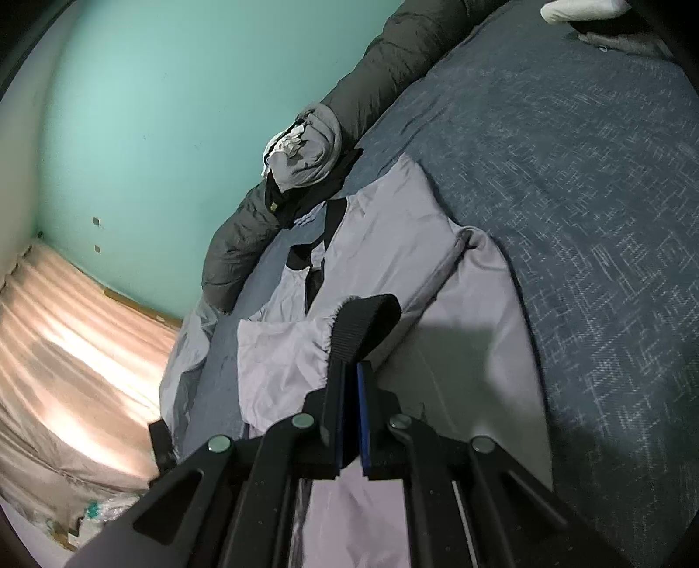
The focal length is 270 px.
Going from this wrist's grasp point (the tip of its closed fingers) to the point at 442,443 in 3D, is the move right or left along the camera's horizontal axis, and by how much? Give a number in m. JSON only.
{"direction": "right", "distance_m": 0.027}

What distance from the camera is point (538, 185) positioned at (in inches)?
6.95

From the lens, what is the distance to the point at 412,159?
0.357 metres

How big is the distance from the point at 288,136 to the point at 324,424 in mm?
921

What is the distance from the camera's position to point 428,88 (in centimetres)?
49.1

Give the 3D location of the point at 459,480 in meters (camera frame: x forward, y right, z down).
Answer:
(0.060, 0.032, 0.052)

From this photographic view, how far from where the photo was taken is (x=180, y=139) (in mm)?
930

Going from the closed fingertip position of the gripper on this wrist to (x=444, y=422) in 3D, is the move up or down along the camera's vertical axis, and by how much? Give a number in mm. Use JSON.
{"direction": "down", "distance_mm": 48}

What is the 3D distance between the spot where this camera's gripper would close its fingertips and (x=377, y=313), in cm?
3.2

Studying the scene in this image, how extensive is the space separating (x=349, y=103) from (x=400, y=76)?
18.9 centimetres

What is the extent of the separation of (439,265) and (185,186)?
1.411m

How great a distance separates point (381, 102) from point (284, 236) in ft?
1.801

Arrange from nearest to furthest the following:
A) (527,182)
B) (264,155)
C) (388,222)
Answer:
(527,182)
(388,222)
(264,155)

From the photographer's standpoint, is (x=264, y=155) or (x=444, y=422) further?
(x=264, y=155)

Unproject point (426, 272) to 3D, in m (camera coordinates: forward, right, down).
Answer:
(0.232, 0.068, -0.025)

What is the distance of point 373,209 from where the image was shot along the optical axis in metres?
0.365

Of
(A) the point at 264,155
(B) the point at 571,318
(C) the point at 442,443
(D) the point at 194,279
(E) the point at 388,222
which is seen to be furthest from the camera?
(D) the point at 194,279

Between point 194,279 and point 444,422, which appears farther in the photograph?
point 194,279

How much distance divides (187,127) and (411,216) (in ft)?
4.119

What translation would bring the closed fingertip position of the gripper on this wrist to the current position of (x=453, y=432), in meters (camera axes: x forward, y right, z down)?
(0.023, 0.067, 0.051)

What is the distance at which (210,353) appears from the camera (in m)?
1.158

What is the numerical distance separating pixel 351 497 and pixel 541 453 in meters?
0.149

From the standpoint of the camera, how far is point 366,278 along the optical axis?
30.6cm

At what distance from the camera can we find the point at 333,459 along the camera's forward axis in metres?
0.064

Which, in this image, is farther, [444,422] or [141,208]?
[141,208]

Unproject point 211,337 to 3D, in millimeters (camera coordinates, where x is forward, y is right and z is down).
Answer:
(1295, -744, 204)

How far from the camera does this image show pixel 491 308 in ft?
0.551
